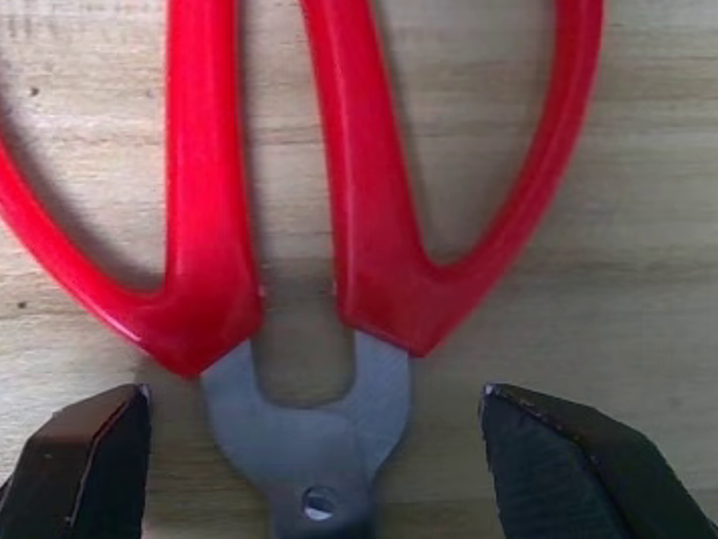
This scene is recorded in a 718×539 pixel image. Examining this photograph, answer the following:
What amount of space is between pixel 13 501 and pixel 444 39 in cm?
8.6

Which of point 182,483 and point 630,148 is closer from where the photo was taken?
point 182,483

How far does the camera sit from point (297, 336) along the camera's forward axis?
4.19 inches

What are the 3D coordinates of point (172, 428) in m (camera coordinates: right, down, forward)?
(-0.025, 0.021, 0.101)

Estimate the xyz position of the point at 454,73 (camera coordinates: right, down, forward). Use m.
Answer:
(0.013, -0.028, 0.118)

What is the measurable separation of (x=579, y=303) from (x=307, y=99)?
4.8 cm

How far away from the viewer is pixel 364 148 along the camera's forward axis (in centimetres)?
10.7

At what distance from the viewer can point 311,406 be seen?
10.5 centimetres

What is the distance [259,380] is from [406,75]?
0.158 feet

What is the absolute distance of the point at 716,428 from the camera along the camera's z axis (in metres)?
0.118

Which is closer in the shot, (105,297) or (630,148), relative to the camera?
(105,297)

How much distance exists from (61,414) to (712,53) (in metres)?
0.106

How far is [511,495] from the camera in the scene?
0.096 m

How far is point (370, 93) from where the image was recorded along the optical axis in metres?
0.109

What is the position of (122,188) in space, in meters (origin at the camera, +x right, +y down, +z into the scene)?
(-0.032, -0.011, 0.106)

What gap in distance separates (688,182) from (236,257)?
0.221 ft

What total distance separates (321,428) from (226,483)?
15 millimetres

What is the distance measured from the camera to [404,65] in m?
0.117

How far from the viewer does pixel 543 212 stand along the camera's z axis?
113 mm

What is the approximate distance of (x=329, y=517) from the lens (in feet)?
0.325
